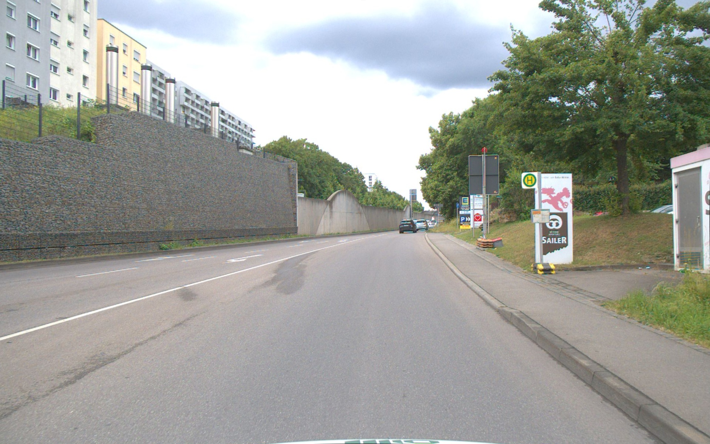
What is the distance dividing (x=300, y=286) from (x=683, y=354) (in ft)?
29.3

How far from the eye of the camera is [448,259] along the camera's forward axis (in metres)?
19.9

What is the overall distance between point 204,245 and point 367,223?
48568 millimetres

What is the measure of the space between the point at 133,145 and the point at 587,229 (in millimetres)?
19832

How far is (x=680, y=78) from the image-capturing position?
18090 mm

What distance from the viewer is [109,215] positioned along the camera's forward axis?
973 inches

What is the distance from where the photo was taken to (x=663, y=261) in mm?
15769

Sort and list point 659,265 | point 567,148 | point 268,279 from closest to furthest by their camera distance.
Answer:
1. point 268,279
2. point 659,265
3. point 567,148

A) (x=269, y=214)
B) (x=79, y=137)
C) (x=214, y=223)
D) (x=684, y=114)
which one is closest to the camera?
(x=684, y=114)

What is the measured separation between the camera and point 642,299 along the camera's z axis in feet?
29.6

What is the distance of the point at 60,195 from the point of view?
2174 cm

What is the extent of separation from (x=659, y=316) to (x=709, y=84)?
13535 mm

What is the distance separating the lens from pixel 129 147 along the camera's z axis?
26.9 metres

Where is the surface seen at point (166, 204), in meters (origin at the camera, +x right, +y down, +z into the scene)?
(-9.61, -0.65, 29.52)

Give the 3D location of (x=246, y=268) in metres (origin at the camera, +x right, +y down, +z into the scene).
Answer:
(-3.51, 1.45, 18.29)

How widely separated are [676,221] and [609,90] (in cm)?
571

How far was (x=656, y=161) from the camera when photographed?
814 inches

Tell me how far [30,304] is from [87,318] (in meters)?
1.92

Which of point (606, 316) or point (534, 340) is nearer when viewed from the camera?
point (534, 340)

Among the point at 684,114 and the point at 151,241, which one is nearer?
the point at 684,114

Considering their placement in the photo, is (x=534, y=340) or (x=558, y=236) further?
(x=558, y=236)

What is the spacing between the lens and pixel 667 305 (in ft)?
26.3

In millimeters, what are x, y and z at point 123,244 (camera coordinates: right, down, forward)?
(-9983, 1022, 25128)
